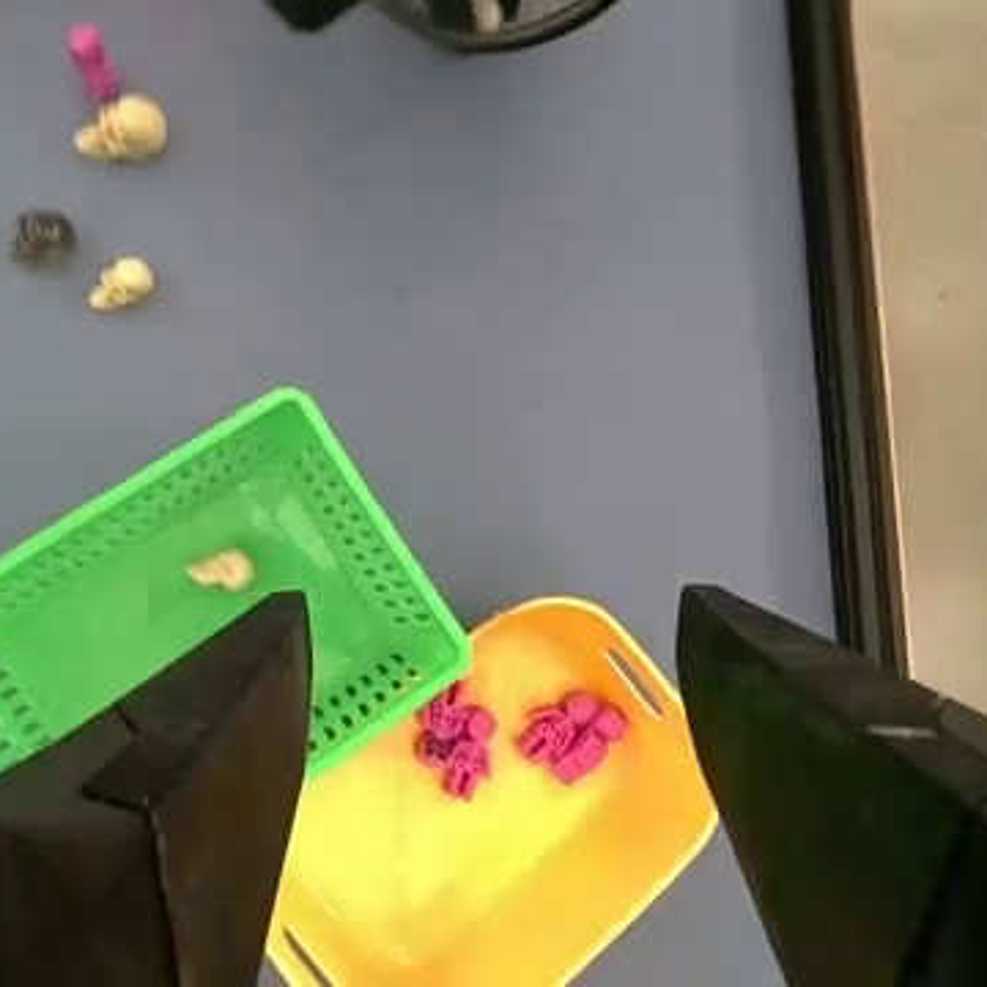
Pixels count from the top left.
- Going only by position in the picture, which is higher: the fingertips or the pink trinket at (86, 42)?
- The pink trinket at (86, 42).
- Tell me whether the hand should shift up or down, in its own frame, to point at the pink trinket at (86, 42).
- Up.
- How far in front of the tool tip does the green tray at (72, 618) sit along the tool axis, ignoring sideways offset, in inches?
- 7.7 in.
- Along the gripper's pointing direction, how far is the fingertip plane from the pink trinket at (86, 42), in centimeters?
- 25.6 cm.
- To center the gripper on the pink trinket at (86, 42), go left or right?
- Left.
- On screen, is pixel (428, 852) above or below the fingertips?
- Below.
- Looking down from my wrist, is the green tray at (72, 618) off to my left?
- Yes.
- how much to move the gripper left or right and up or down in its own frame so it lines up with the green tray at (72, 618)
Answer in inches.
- 5.3 in to the left / 4.1 in down.
